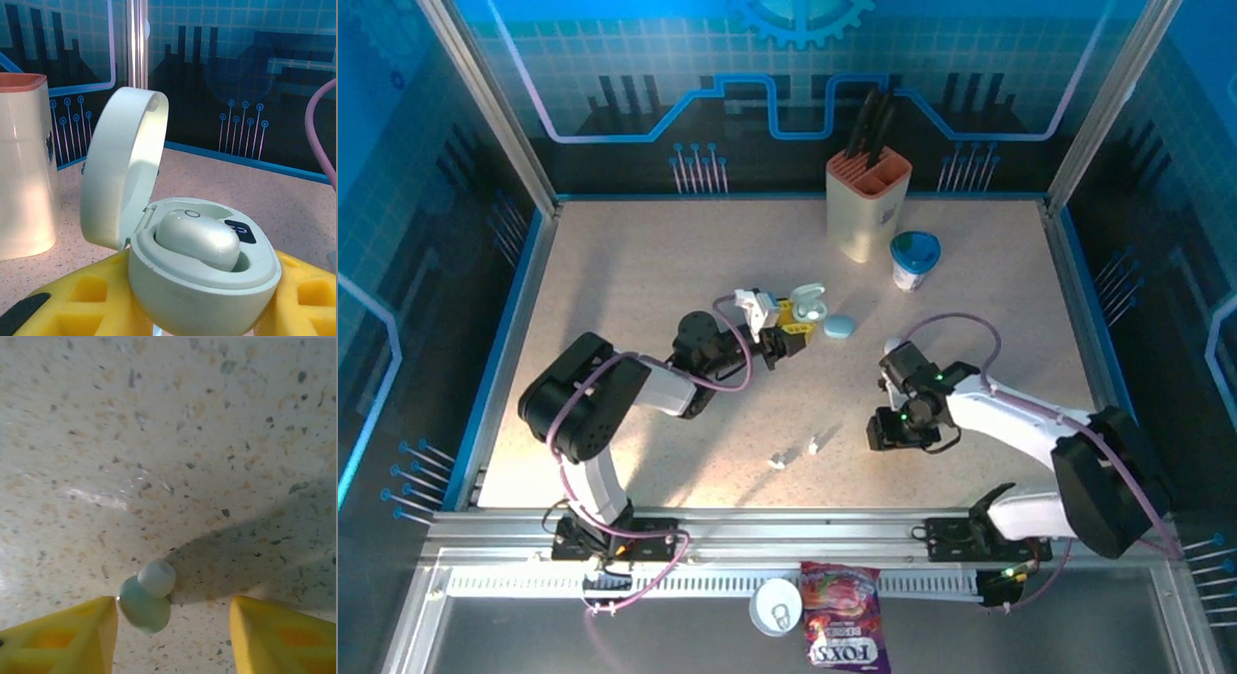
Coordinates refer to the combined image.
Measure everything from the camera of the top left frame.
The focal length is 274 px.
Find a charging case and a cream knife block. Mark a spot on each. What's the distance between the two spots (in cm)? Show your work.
Charging case: at (204, 280), depth ~ 5.4 cm
Cream knife block: at (11, 175), depth ~ 28.6 cm
Difference across the image ~ 20.1 cm
Depth difference = 28.6 - 5.4 = 23.2 cm
Straight-line distance = sqrt(difference across the image**2 + depth difference**2) = sqrt(20.1**2 + 23.2**2) = 30.7 cm
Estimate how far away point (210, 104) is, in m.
0.714
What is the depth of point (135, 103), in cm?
7.2
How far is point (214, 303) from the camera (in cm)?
5.5
